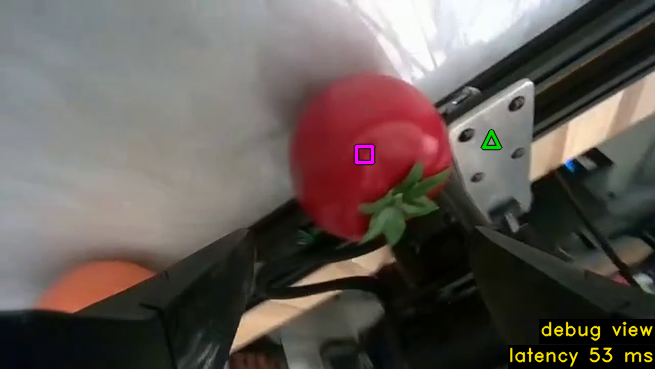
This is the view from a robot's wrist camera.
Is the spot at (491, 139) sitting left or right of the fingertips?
right

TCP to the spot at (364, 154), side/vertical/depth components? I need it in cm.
0.2 centimetres right / 2.4 centimetres up / 2.2 centimetres forward

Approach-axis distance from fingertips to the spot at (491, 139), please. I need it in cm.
~10.7 centimetres

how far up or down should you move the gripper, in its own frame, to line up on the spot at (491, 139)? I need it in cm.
1.1 centimetres up

